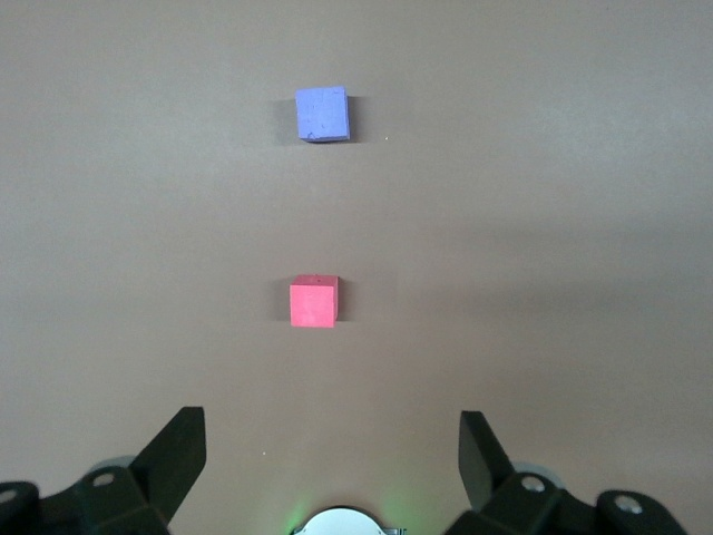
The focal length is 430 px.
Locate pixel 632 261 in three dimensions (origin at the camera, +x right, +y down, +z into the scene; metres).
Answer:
(0.390, -0.016, 0.614)

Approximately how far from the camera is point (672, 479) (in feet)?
2.247

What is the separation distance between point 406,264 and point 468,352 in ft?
0.546

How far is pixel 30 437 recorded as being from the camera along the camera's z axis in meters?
0.714

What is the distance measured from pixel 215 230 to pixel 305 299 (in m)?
0.174

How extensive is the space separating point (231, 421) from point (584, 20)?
2.512 ft

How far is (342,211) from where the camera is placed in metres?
0.615

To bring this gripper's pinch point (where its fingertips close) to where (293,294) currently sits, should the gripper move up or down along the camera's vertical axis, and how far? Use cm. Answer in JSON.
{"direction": "up", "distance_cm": 3.2}

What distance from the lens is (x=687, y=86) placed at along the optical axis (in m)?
0.562

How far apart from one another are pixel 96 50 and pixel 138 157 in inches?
5.81

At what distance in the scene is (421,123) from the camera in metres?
0.585

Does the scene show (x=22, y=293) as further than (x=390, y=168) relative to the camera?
Yes

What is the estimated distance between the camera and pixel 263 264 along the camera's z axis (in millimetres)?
636

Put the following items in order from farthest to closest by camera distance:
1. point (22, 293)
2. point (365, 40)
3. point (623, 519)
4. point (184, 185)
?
point (22, 293), point (184, 185), point (365, 40), point (623, 519)

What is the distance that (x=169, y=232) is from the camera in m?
0.631

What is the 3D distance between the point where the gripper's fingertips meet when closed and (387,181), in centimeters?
48.1

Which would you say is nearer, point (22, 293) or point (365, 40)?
point (365, 40)

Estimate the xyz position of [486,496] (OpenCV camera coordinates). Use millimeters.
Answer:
(35, 62, 119)

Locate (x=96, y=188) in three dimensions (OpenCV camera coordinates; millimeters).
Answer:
(-383, -121, 622)

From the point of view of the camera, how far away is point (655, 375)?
2.130 ft

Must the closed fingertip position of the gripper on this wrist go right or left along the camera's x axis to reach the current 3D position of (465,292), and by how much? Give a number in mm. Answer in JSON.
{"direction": "right", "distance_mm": 164}

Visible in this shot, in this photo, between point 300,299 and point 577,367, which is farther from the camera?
point 577,367

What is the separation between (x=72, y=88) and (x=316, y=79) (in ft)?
1.116

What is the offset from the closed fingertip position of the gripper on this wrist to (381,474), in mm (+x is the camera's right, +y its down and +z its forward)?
(46, 268, 539)

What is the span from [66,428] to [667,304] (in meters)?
0.963

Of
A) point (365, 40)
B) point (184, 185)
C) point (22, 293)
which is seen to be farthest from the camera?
point (22, 293)

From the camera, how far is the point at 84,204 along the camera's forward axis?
627mm
